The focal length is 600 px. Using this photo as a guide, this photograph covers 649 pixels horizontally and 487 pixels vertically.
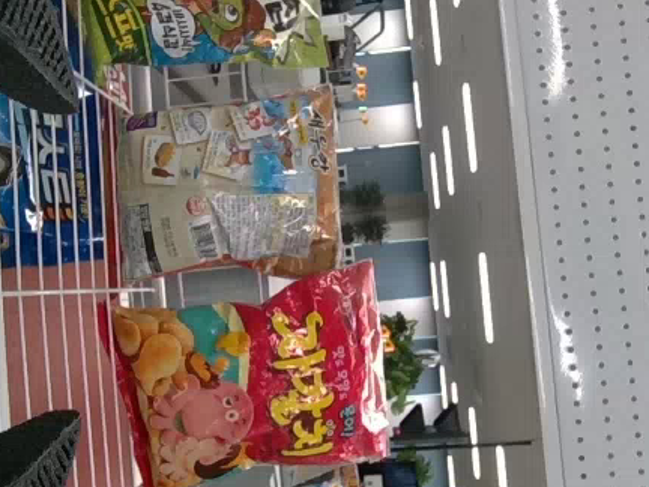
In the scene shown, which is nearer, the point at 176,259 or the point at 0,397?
the point at 0,397

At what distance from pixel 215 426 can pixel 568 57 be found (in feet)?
1.446

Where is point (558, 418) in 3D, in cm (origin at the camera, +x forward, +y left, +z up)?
(50.3, -20.0, -15.0)

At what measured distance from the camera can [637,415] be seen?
500mm

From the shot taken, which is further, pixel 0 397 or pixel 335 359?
pixel 335 359

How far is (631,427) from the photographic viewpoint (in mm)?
499

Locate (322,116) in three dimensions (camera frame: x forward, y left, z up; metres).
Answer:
(0.475, 0.002, 0.101)

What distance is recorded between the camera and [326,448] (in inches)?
19.09

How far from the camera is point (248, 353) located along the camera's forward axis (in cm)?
45.4

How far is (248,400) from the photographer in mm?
456

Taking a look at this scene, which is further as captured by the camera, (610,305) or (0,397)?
(610,305)

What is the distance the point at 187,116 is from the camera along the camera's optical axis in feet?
1.533

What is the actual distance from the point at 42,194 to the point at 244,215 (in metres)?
0.170

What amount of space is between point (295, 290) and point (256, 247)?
47mm

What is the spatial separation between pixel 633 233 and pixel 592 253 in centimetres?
3.9

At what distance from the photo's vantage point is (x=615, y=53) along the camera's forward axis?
53.3 centimetres

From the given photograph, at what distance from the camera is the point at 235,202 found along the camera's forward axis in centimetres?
45.8

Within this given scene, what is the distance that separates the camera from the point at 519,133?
1.748ft

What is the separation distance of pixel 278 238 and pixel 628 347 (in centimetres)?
31.5

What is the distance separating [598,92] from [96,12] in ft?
1.397

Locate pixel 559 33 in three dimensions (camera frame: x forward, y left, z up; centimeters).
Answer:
(53.9, -21.2, 18.9)
